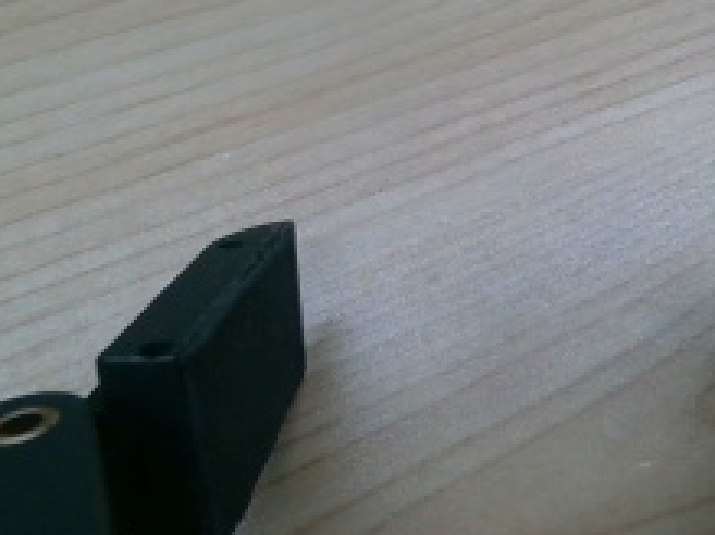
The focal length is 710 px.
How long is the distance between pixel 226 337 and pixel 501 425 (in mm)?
46

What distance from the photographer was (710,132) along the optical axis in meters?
0.119

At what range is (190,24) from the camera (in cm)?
14.5

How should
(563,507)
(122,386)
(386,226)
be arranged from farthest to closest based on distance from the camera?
1. (386,226)
2. (563,507)
3. (122,386)

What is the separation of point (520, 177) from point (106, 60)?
0.083m

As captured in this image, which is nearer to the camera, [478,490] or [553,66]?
[478,490]

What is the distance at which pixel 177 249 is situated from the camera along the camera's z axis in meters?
0.122

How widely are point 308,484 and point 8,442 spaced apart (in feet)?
0.148

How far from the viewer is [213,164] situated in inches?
5.08

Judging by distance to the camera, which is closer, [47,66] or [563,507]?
[563,507]

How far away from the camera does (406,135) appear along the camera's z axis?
0.415 ft

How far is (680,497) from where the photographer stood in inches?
3.69

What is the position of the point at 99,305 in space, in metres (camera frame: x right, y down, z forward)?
(-0.040, 0.006, 0.119)

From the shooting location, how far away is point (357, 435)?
0.342 ft

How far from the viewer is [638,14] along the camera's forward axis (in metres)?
0.133

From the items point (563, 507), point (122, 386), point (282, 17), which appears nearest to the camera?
point (122, 386)

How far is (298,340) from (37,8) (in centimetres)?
9.6

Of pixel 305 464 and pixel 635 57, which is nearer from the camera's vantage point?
pixel 305 464

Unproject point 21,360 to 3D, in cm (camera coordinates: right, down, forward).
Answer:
(-5.0, 1.4, 11.7)

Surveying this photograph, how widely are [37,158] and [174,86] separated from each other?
2.7cm

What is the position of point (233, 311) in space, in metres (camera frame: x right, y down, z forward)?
(-0.012, 0.004, 0.077)

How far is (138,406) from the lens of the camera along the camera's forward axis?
69mm
